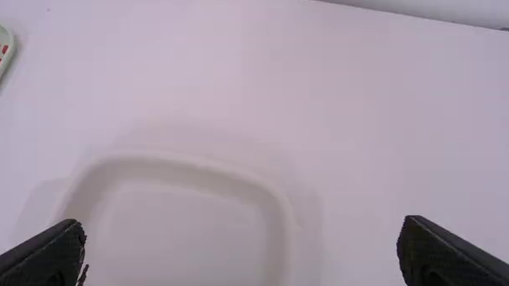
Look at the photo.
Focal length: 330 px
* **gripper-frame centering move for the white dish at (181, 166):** 55 mm left; 98 mm down
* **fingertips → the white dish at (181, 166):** 209 mm
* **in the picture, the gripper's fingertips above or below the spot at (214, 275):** above
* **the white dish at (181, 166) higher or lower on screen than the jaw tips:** higher
